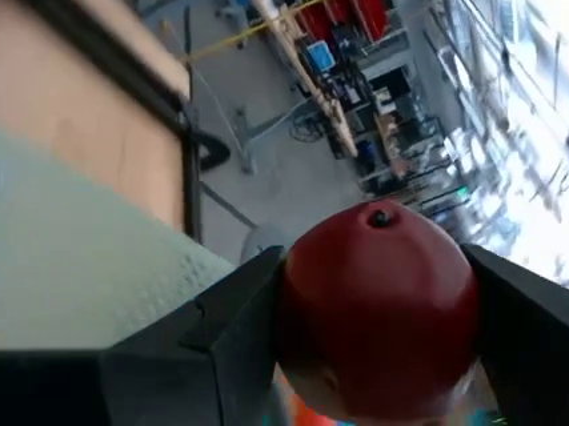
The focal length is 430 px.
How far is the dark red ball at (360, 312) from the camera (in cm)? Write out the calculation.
True span ≈ 4.1 cm
Opposite edges: (275, 312), (479, 312)
Span in pixels = 479 − 275 = 204 px
Distance from the camera = focal length × true span ÷ span in pixels = 430 × 4.1 ÷ 204 = 8.6 cm
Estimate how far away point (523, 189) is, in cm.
478.0
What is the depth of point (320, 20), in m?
4.189
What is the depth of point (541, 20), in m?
3.838
